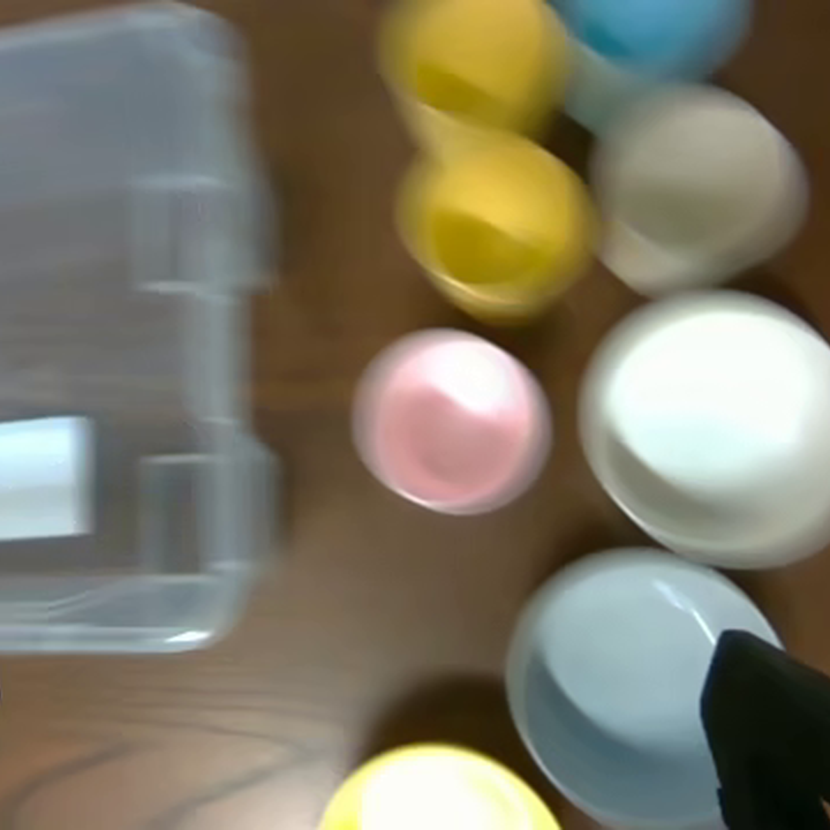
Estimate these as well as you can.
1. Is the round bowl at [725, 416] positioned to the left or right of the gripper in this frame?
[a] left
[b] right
b
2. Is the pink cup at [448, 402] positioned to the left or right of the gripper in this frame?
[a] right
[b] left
a
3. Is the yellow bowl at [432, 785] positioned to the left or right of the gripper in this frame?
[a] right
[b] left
a
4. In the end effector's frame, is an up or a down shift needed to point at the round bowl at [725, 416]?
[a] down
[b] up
a
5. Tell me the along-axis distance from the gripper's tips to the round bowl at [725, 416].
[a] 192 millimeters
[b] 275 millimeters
b
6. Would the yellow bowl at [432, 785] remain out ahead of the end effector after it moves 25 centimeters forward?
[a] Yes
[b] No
b
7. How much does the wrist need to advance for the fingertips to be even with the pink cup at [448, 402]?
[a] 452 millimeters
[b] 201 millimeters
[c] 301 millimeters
c
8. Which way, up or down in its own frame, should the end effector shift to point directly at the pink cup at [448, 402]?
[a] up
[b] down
b
